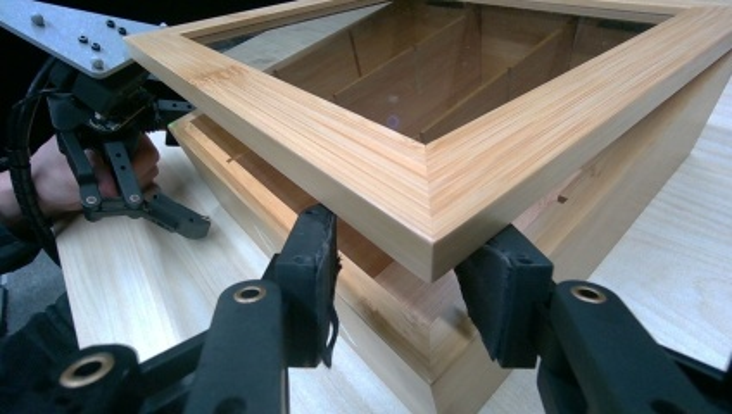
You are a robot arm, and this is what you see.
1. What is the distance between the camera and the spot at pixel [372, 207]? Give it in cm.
7.5 cm
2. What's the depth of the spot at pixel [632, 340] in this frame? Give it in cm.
5.6 cm
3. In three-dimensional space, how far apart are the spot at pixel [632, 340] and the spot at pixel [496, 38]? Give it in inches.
10.5 in
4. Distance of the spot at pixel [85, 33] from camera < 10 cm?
no
